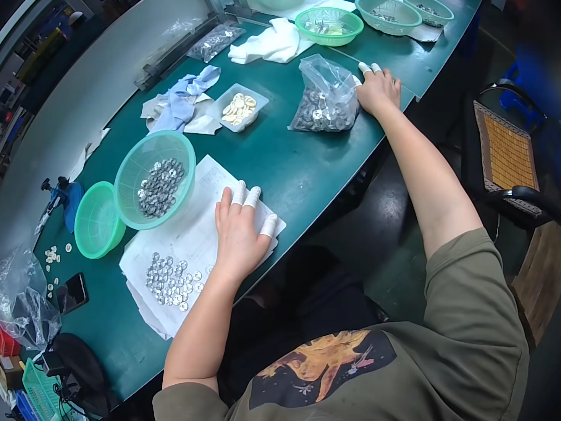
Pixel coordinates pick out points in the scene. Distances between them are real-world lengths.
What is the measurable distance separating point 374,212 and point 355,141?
2.595 feet

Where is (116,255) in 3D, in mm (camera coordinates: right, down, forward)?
(-345, 96, 404)

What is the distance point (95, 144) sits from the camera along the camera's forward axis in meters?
0.504

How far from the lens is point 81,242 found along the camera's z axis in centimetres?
37.5

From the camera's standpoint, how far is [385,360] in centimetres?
20.7

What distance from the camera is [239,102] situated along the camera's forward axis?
42.8 cm

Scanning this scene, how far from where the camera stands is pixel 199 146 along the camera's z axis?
17.31 inches

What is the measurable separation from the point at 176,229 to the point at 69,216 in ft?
1.213

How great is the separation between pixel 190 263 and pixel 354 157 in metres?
0.339

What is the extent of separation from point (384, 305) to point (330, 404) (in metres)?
0.924

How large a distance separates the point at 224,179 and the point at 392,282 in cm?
96.6

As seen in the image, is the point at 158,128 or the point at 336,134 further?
the point at 158,128

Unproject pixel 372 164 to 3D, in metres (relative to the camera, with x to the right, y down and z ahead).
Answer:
(0.372, -0.183, 0.886)

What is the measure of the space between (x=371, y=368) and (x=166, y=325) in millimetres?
345

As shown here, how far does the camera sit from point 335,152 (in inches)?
15.64

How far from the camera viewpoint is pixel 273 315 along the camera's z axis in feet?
2.136

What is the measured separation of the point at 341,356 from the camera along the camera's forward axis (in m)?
0.260

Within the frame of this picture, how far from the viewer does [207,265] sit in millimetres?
374

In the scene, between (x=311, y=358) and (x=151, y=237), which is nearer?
(x=311, y=358)

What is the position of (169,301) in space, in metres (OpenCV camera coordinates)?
(-0.197, 0.164, 0.367)

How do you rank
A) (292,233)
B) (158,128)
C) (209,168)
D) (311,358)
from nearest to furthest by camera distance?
(311,358) → (292,233) → (209,168) → (158,128)

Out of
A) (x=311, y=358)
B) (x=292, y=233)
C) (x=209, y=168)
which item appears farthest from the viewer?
(x=209, y=168)

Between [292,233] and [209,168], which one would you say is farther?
[209,168]
